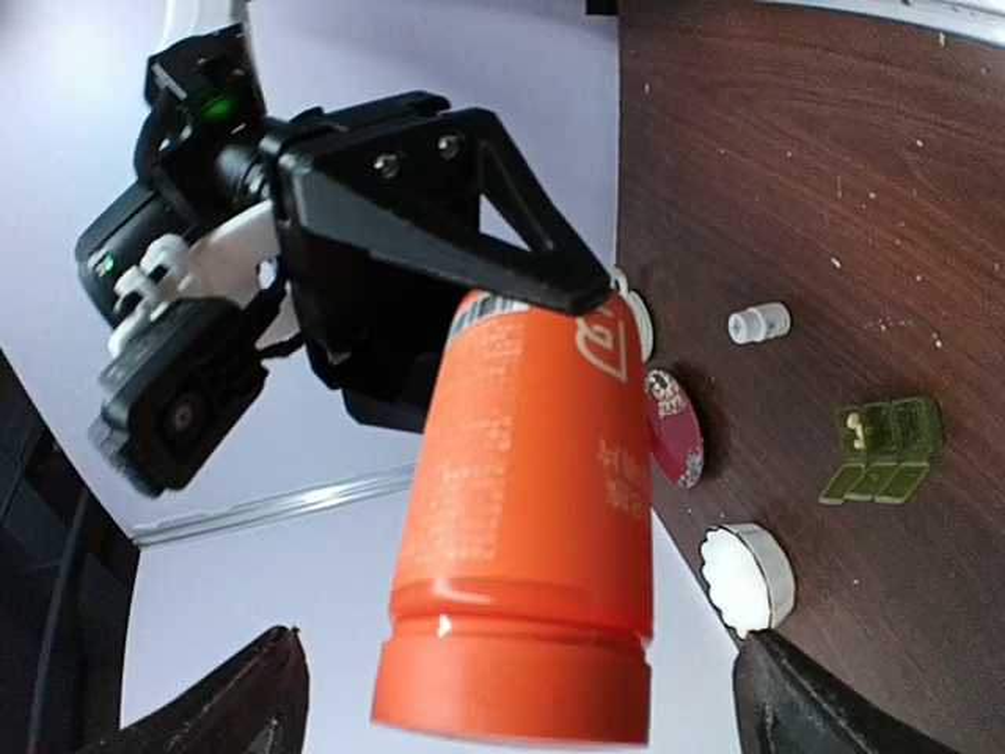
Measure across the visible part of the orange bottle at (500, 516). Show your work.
Physical size ≈ 4.6 cm
Edges: (409, 514), (649, 521)
Size in pixels = √((649 − 409)² + (521 − 514)²) = 240 px
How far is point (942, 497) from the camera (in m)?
0.281
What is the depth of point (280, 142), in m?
0.127
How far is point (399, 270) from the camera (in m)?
0.170
